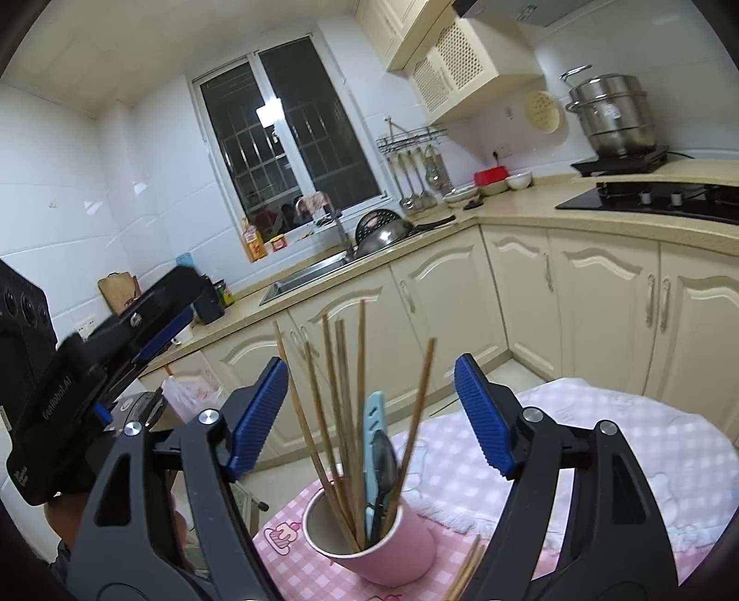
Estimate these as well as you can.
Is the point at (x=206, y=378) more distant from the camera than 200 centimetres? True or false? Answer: false
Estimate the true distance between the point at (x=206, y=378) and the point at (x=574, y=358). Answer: 147.3 centimetres
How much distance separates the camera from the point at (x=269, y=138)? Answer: 150.3 centimetres
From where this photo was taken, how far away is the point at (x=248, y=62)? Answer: 133.5 centimetres
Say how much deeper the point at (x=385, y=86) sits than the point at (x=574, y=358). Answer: 64.9 centimetres
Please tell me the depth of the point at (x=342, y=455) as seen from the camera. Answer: 19.4 centimetres
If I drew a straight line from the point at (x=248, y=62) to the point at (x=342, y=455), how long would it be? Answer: 213.5 centimetres
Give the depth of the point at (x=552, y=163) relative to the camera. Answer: 116.3 centimetres
